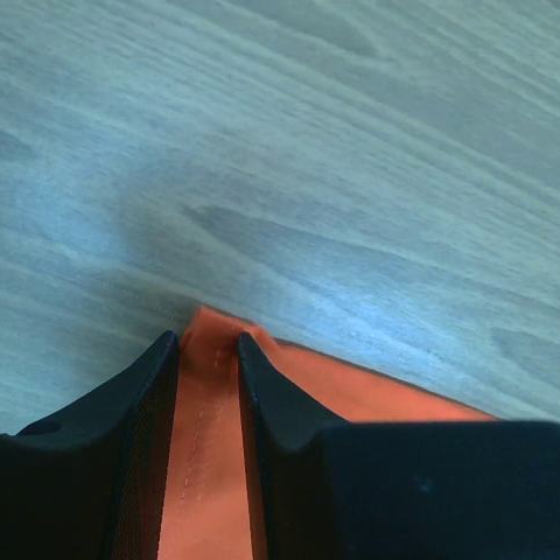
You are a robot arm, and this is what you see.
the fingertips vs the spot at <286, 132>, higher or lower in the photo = lower
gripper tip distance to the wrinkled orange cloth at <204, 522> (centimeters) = 6.8
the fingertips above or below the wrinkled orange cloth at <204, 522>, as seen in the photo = above
